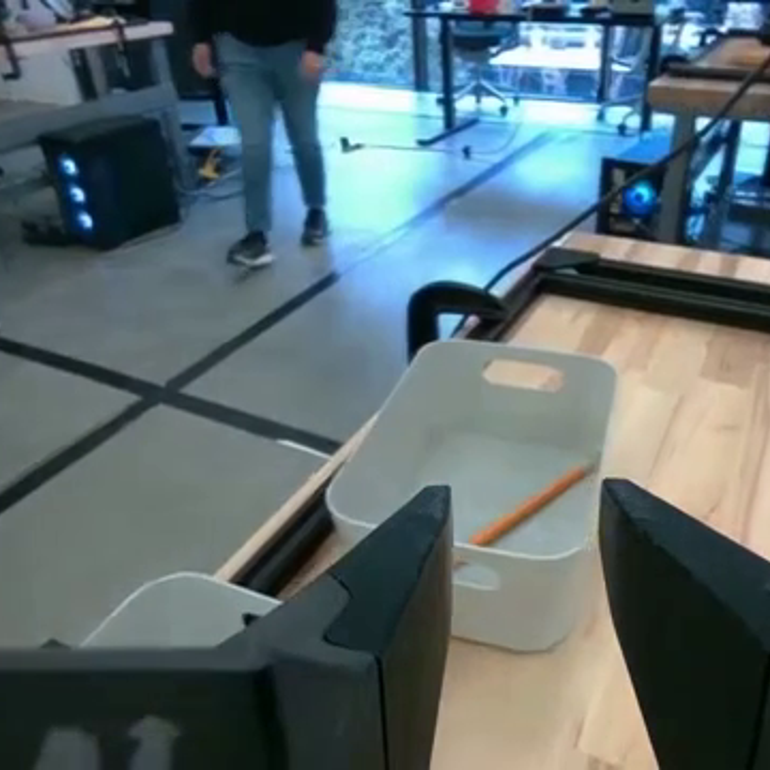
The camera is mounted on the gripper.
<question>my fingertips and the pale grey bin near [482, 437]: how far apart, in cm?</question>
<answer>42.3 cm</answer>
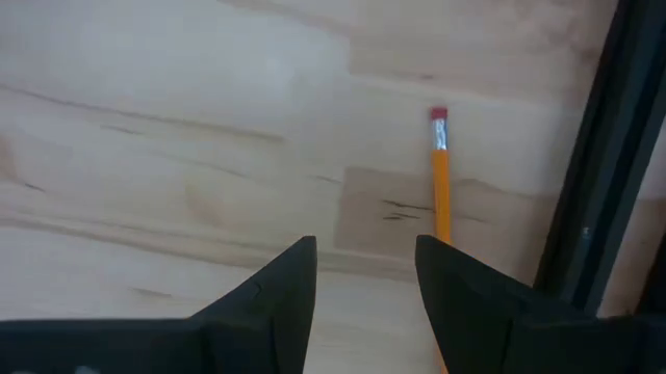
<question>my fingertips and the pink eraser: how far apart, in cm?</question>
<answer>8.3 cm</answer>
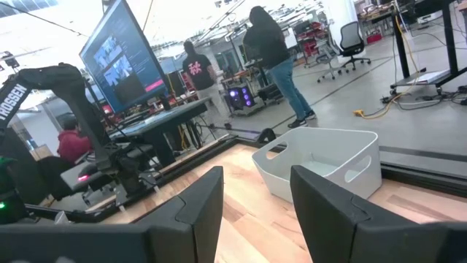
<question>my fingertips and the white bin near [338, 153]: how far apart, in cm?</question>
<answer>37.6 cm</answer>
